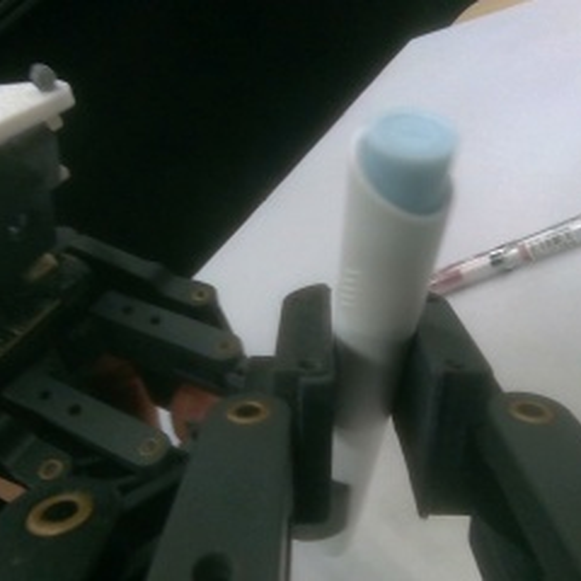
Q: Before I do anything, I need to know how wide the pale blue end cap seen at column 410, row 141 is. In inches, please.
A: Around 0.4 inches
